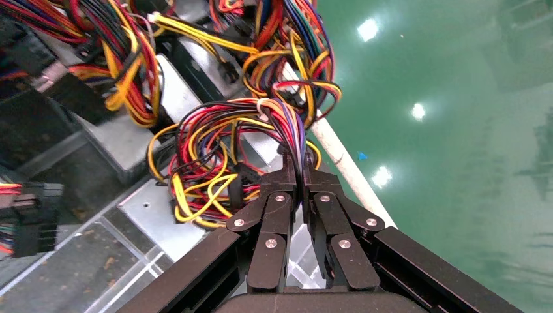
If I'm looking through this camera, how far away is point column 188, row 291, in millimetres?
76 millimetres
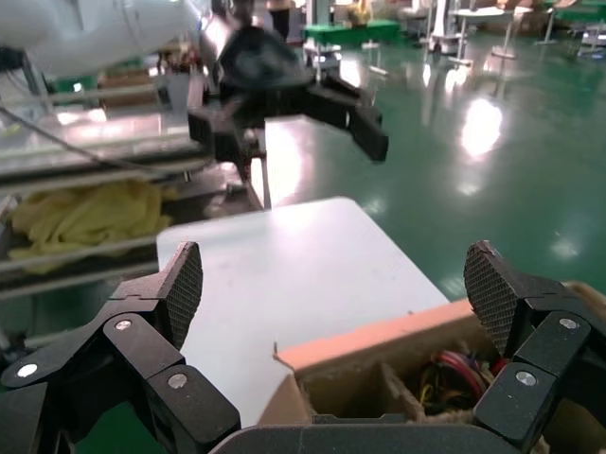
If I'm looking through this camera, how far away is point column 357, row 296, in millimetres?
877 millimetres
